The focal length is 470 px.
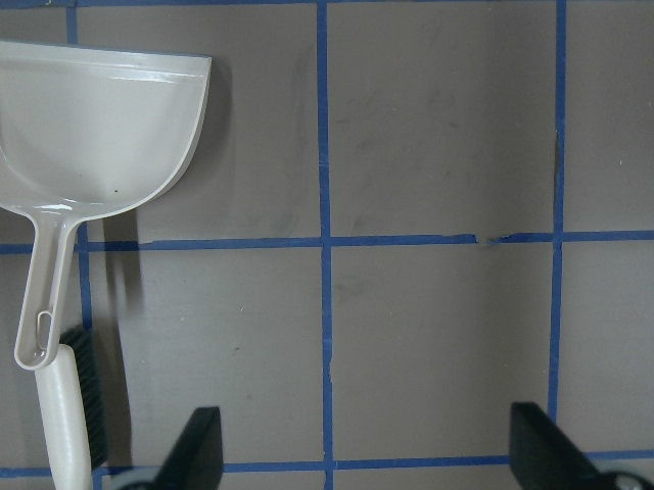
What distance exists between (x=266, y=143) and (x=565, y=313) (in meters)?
0.35

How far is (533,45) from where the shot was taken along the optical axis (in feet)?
1.52

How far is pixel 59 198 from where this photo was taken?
1.522 ft

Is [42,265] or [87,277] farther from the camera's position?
[87,277]

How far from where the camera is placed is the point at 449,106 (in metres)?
0.47

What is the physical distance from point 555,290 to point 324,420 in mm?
275

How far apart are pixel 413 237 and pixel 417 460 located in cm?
23.9

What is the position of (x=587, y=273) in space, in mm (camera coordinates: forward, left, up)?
(487, -262, -32)

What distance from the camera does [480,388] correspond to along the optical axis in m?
0.50

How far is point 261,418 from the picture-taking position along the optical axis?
494 millimetres

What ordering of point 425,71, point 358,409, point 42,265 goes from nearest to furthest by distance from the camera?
point 42,265 < point 425,71 < point 358,409

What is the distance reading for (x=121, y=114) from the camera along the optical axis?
0.46m

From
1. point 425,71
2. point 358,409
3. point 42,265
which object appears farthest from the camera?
point 358,409

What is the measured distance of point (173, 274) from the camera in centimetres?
47.9

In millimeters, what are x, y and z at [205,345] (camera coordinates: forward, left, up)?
(486, 131, -107)

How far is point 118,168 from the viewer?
1.532 feet

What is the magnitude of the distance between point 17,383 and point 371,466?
1.244 ft

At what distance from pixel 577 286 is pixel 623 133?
0.16 m

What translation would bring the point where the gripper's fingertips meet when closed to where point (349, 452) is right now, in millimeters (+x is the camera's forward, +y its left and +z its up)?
(339, -7, -163)

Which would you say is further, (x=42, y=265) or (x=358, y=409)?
(x=358, y=409)

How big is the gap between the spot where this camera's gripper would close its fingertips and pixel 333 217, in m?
0.33

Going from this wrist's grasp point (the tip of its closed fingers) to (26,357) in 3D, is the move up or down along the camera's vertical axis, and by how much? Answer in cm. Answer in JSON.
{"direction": "down", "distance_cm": 3.7}

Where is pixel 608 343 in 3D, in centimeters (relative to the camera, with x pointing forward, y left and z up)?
(49.4, -28.9, -10.7)

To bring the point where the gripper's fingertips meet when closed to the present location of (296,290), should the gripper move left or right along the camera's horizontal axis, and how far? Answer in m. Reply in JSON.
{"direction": "left", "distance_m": 0.048}

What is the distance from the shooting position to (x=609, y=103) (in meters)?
0.47

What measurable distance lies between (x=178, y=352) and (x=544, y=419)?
42.1 cm
